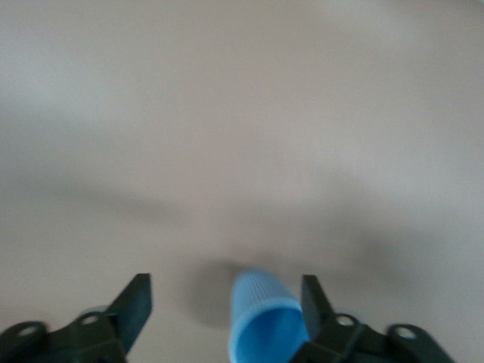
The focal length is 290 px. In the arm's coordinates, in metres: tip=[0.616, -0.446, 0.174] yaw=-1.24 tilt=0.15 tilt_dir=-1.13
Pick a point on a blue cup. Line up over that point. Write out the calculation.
Blue cup: pixel (269, 298)
Where the gripper would land: (212, 229)
Gap right in the picture ~ 0.046 m
Gap up in the picture ~ -0.048 m
Picture right, in the arm's axes = (cos(yaw), sin(yaw)) = (cos(-1.24), sin(-1.24)) = (0.325, -0.946)
Picture up, in the arm's axes = (-sin(yaw), cos(yaw)) = (0.946, 0.325)
Move = gap right * picture right + gap up * picture up = 0.046 * (0.325, -0.946) + (-0.048) * (0.946, 0.325) = (-0.030, -0.059) m
Goal = tip + move = (0.616, -0.446) + (-0.030, -0.059) = (0.586, -0.505) m
Length of the move = sqrt((-0.030)**2 + (-0.059)**2) = 0.066 m
Lined up to begin with (within 0.02 m)? 0.066 >= 0.02, so no
